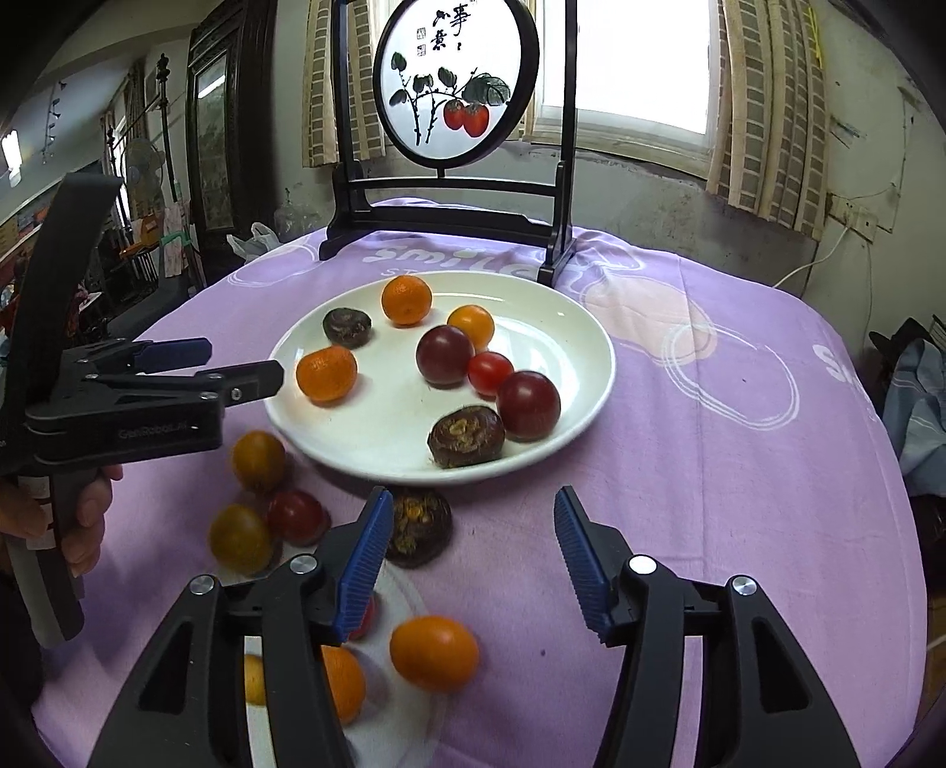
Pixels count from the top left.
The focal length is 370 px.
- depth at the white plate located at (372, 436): 223 millimetres
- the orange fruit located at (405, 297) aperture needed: 44 millimetres
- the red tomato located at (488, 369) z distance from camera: 233 millimetres
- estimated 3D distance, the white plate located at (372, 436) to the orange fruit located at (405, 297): 135 millimetres
